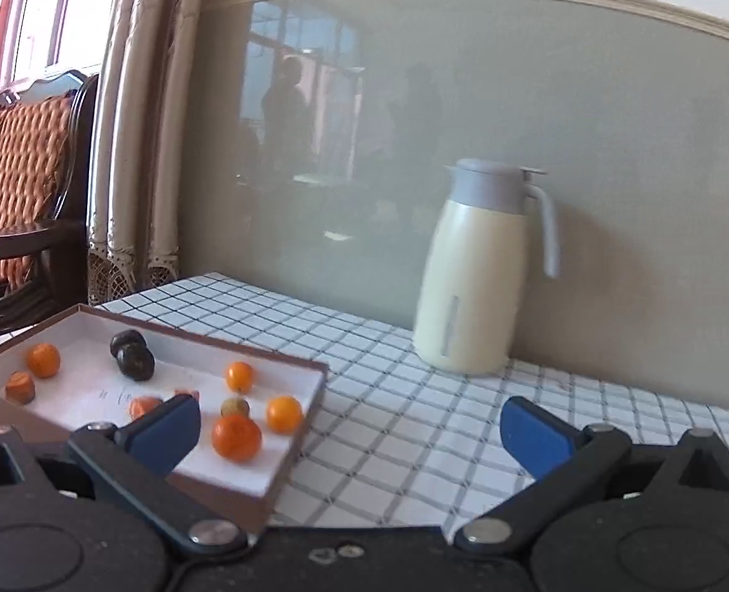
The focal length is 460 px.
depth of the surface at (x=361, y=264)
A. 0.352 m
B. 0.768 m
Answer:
B
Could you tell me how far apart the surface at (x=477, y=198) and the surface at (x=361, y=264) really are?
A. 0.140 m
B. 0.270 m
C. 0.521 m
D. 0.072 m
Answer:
B
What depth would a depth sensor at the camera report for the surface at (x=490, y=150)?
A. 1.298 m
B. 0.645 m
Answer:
B
